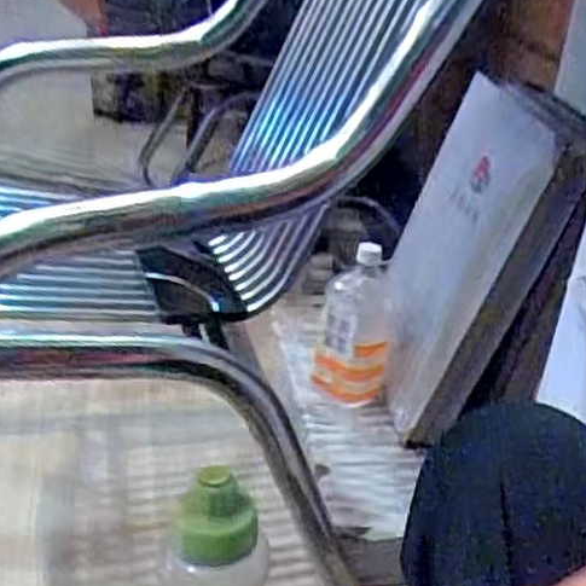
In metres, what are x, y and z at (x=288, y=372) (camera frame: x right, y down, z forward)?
(-0.006, 0.126, 1.300)

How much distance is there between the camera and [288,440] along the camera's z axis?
0.771 meters

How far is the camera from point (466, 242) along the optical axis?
1105 millimetres

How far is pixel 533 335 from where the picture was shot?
41.80 inches

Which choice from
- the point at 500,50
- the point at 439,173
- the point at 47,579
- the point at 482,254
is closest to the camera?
the point at 47,579

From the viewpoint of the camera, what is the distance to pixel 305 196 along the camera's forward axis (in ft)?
1.989

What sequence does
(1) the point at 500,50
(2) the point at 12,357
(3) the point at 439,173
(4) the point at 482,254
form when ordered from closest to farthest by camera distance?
(2) the point at 12,357
(4) the point at 482,254
(3) the point at 439,173
(1) the point at 500,50

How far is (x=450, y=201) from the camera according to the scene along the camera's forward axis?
117.1 cm

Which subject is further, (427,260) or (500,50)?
(500,50)

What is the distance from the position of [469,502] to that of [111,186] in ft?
2.157

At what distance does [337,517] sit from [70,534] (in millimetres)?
332

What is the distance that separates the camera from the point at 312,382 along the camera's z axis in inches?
46.88

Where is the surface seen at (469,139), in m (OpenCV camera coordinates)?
(0.244, -0.207, 1.167)

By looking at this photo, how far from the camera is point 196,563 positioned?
2.281ft

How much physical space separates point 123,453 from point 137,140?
165.4 centimetres

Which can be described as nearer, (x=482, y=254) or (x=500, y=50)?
(x=482, y=254)

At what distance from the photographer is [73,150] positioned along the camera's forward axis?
269.4cm

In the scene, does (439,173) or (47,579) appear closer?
(47,579)

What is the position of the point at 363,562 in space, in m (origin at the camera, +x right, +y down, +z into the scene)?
(0.081, 0.314, 0.934)

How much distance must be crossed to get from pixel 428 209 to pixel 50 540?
669 mm

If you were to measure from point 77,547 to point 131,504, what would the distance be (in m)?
0.095

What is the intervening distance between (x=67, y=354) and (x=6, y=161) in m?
0.413

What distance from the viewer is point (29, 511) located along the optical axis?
3.358 ft
